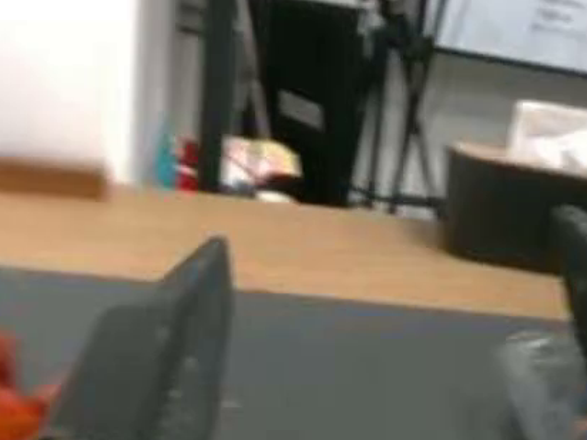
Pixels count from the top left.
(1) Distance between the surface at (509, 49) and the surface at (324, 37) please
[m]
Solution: The distance of the surface at (509, 49) from the surface at (324, 37) is about 0.64 m.
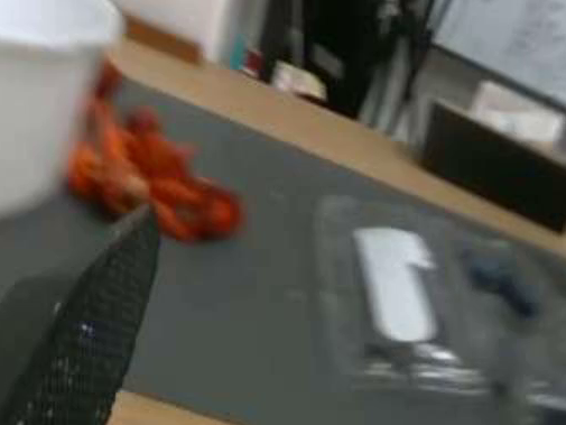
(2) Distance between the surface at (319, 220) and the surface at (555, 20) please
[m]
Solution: The distance of the surface at (319, 220) from the surface at (555, 20) is about 2.31 m.
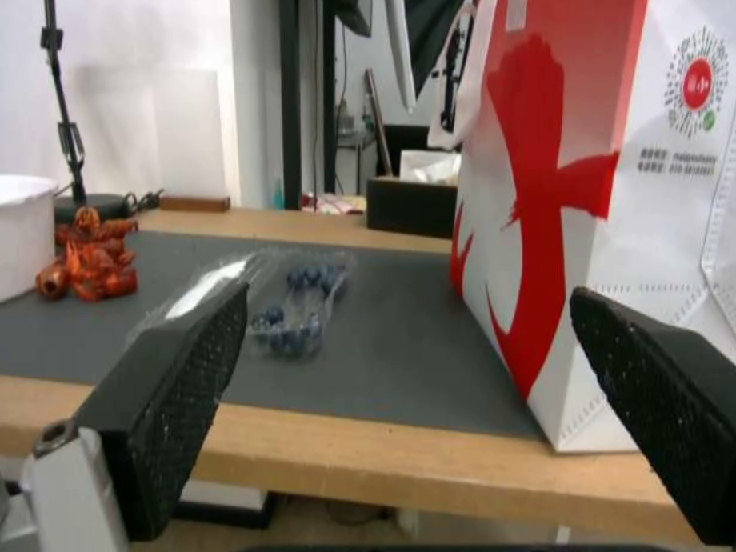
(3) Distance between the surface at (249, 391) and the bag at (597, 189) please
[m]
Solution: The distance of the surface at (249, 391) from the bag at (597, 189) is about 0.29 m.
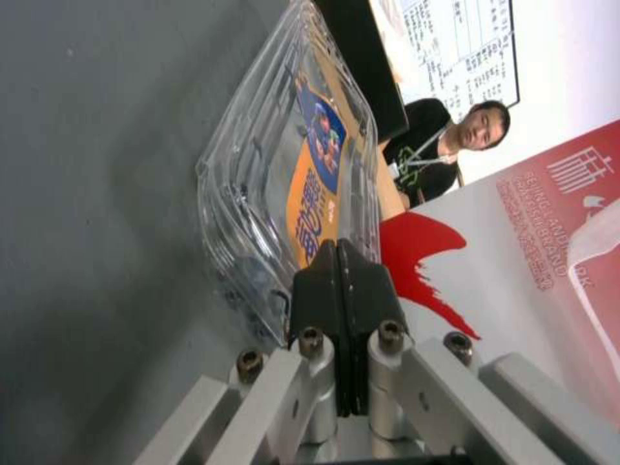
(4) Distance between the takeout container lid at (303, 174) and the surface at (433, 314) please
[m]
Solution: The distance of the takeout container lid at (303, 174) from the surface at (433, 314) is about 0.19 m.
